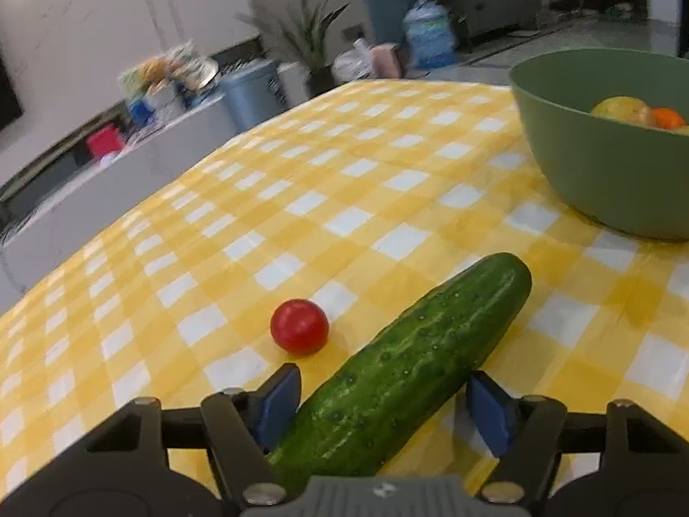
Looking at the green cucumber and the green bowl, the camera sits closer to the green cucumber.
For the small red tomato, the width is 3.1 centimetres.
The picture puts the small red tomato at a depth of 19.7 centimetres.
